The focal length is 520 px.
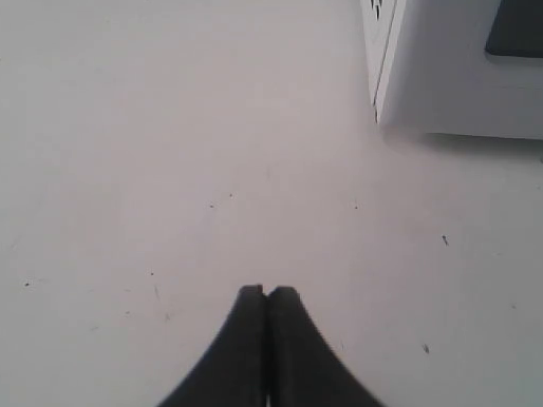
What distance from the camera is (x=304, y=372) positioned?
0.08m

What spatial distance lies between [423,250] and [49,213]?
0.22m

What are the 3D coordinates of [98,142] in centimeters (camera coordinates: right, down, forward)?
(-12.0, -4.2, 35.8)

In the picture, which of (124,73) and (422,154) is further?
(124,73)

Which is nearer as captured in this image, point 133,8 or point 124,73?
point 124,73

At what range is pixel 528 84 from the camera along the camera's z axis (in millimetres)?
328

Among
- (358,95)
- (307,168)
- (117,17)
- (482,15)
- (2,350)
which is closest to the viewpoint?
(2,350)

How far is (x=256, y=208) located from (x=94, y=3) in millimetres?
338

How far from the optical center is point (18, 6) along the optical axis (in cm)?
51.0

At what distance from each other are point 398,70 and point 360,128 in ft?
0.25

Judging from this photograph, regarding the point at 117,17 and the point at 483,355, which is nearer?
the point at 483,355

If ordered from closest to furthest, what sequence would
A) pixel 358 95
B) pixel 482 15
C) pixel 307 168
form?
1. pixel 482 15
2. pixel 307 168
3. pixel 358 95

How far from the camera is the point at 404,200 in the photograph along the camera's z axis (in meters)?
0.34

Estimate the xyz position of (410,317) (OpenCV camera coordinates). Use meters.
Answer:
(0.071, 0.058, 0.270)

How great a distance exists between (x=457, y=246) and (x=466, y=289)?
3.2 centimetres

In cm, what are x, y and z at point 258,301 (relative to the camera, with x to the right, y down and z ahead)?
(-0.3, 2.0, 10.7)

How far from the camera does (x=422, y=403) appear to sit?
238 mm

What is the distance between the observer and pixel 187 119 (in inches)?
15.15

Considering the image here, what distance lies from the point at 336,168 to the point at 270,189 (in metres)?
0.05

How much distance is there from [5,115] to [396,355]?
31.2cm

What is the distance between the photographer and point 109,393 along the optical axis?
0.23 m

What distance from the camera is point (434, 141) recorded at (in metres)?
0.39

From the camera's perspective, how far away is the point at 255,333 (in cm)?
9.3
